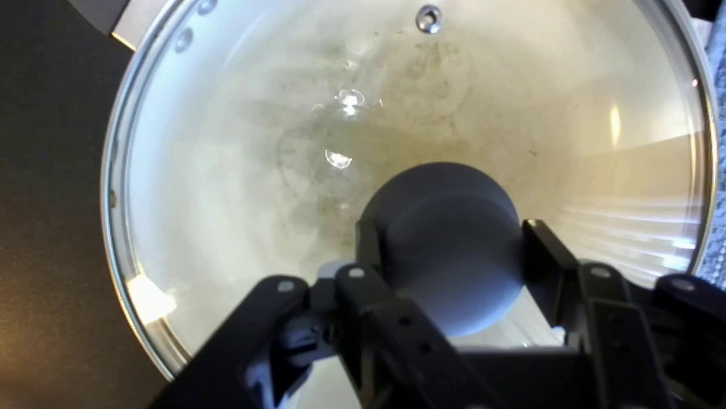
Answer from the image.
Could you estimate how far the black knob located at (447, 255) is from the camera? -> It's 15.2 centimetres away.
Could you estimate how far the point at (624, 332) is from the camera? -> It's 9.3 centimetres away.
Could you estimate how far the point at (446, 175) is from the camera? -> It's 16.5 centimetres away.
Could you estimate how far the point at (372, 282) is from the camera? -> It's 12.0 centimetres away.
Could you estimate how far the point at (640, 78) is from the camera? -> It's 22.5 centimetres away.
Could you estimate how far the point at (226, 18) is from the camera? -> It's 20.5 centimetres away.
